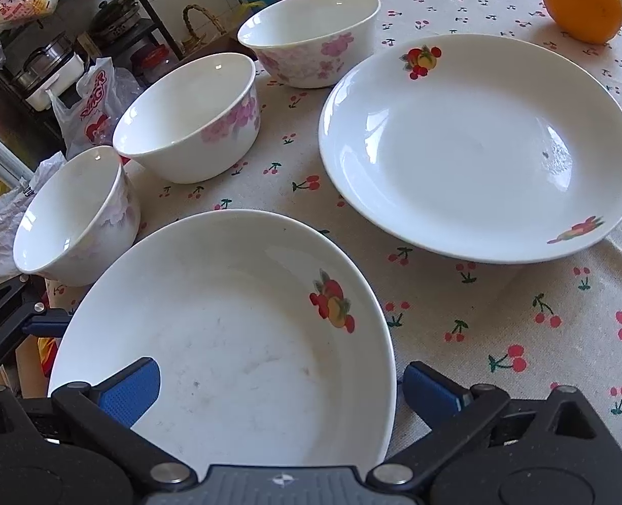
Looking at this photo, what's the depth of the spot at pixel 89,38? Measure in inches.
41.6 inches
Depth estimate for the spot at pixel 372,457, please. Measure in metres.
0.107 metres
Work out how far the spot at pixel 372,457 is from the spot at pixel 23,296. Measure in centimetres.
22.8 centimetres
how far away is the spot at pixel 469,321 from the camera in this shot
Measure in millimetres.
159 millimetres
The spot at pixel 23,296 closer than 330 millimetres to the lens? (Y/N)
Y
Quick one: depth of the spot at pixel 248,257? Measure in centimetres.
19.0 centimetres
